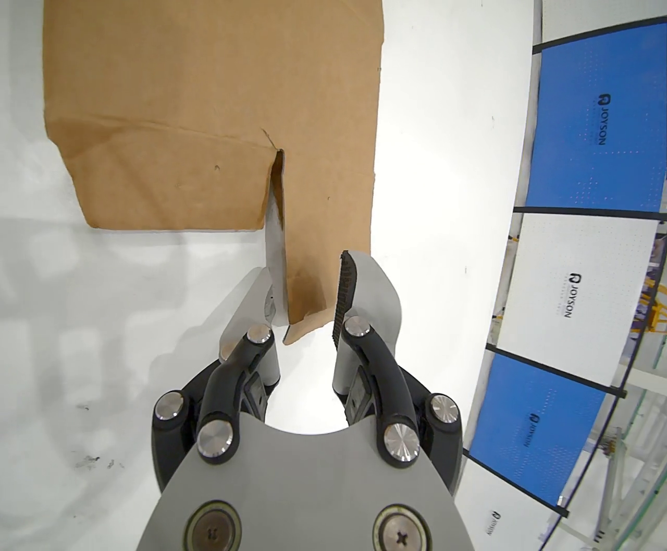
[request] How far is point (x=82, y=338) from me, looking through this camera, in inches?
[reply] The camera is separated from point (x=82, y=338) by 3.8 inches.
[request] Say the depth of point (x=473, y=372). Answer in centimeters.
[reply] Looking through the camera, point (x=473, y=372) is about 40.9 centimeters away.
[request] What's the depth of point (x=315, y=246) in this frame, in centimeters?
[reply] In camera coordinates, point (x=315, y=246) has a depth of 14.6 centimeters.
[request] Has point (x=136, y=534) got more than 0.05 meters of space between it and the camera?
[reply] Yep
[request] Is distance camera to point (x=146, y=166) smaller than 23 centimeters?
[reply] Yep
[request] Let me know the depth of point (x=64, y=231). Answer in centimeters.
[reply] The distance between the lens and point (x=64, y=231) is 8.8 centimeters.
